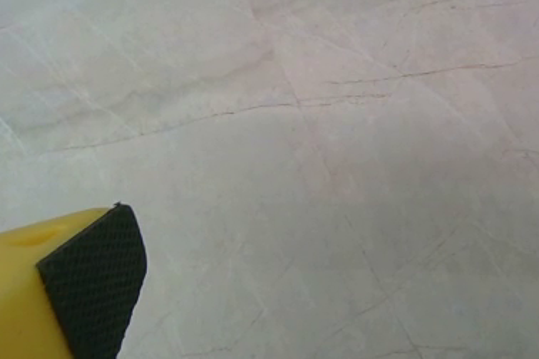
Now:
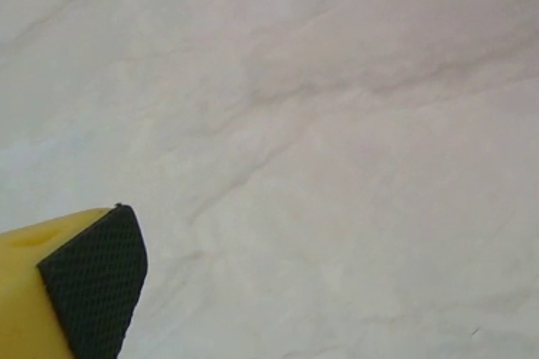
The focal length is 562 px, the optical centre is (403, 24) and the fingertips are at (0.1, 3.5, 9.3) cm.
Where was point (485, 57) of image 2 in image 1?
[192, 85]
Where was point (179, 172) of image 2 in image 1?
out of view
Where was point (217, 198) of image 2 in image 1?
out of view
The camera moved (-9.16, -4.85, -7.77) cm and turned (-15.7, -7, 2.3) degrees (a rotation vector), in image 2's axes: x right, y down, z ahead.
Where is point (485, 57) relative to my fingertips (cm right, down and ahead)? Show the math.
Match in image 1: (192, 85)
Lens distortion: small
Without the rotation = (192, 85) rotated by (15.7, 7, -2.3) degrees = (266, -63)
Shift in x = 266 - 485 = -219 px
Pixels from centre = 266 - 403 = -137 px
Depth = (focal length * move right - pixels from centre * move ahead) / shift = (562 * (-9.16) - (-137) * (-7.77)) / (-219) = (-5147.92 - 1064.49) / (-219) = -6212.41 / (-219) = 28.4 cm
Right of the camera = (x - centre x) * depth / focal length = (485 - 403) * 28.4 / 562 = 4.1 cm
Down from the camera = (y - centre y) * depth / focal length = (57 - 24) * 28.4 / 562 = 1.7 cm
Offset = (right, down, depth) - fingertips = (4.1, 1.7, 28.4) - (0.1, 3.5, 9.3) = (4.0, -1.8, 19.1) cm
Between the fingers? no
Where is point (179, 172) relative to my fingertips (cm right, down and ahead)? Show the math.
Match in image 1: out of view, so can't triangulate
Depth ≈ 29.3 cm
Right of the camera = (x - centre x) * depth / focal length = (179 - 403) * 29.3 / 562 = -11.7 cm
Down from the camera = (y - centre y) * depth / focal length = (172 - 24) * 29.3 / 562 = 7.7 cm
Offset = (right, down, depth) - fingertips = (-11.7, 7.7, 29.3) - (0.1, 3.5, 9.3) = (-11.8, 4.2, 20.0) cm
Between the fingers? no
